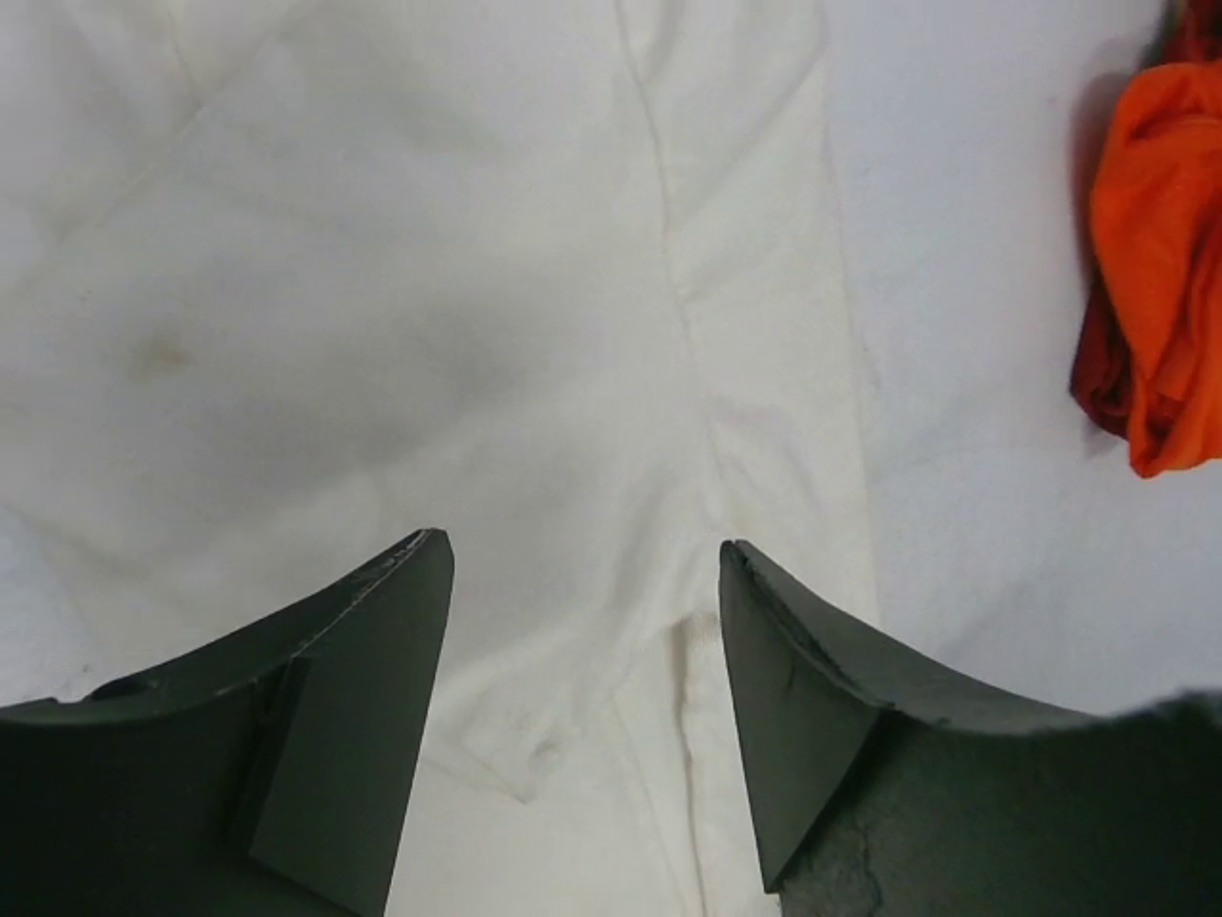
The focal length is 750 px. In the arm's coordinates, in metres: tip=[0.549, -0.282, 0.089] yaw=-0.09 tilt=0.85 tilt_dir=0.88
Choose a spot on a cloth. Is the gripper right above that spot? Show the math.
Cloth: at (1148, 371)
Going straight down, the gripper lands at: (458, 485)
Offset right in the image ≈ 0.330 m
Offset up in the image ≈ 0.020 m
Image right, in the arm's axes = (cos(yaw), sin(yaw)) = (cos(-0.09), sin(-0.09)) = (0.996, -0.090)
Image up, in the arm's axes = (-sin(yaw), cos(yaw)) = (0.090, 0.996)
Move = offset right · image right + offset up · image up = 0.330 · (0.996, -0.090) + 0.020 · (0.090, 0.996) = (0.330, -0.010) m
Goal = tip + move = (0.549, -0.282) + (0.330, -0.010) = (0.879, -0.292) m
Distance to move = √(0.330² + (-0.010)²) = 0.330 m
Lined up (within 0.02 m)? 0.330 ≥ 0.02, so no
